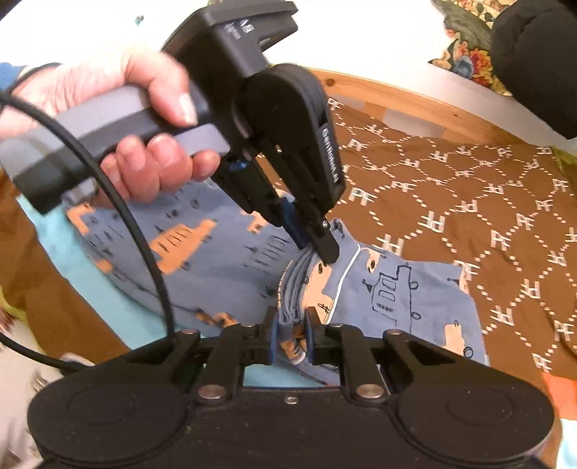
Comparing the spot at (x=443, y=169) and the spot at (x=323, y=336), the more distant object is the spot at (x=443, y=169).
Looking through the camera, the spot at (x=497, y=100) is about 0.431 metres away.
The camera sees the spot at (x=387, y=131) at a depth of 0.501 metres.
